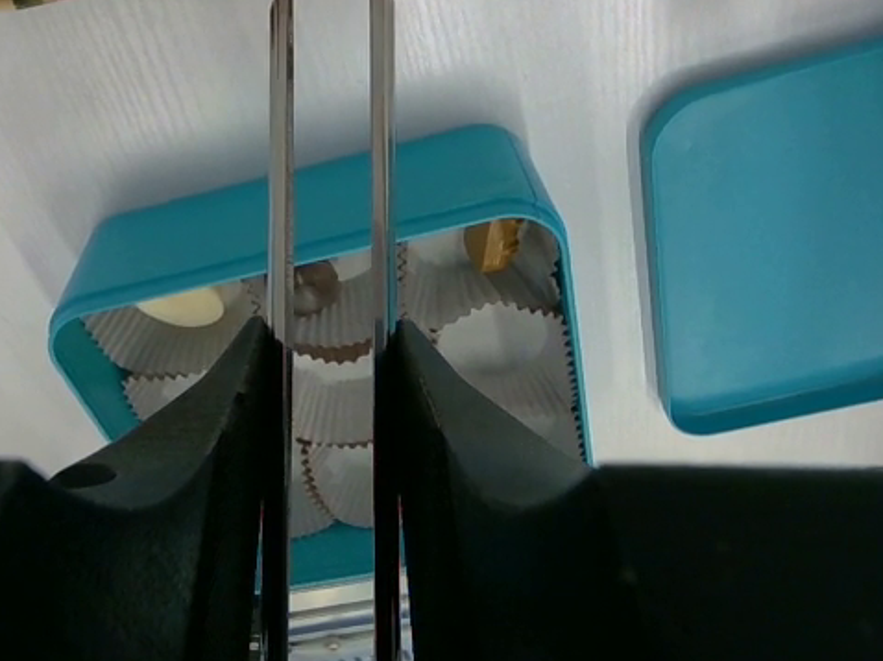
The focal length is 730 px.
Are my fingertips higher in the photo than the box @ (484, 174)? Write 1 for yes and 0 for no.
0
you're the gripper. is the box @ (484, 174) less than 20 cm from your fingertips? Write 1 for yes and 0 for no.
1
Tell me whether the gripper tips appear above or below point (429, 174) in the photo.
below
